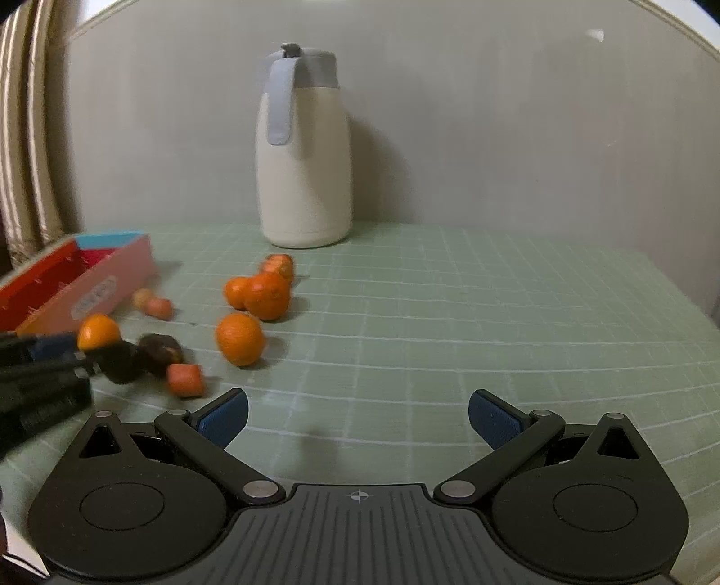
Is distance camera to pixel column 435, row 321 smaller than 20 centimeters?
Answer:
No.
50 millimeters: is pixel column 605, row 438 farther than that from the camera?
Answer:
Yes.
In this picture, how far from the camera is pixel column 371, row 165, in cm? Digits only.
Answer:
50.8
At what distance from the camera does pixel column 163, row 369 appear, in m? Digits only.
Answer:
0.217
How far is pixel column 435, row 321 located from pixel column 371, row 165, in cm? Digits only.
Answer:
32.9
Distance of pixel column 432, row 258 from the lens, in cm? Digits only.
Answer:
40.9
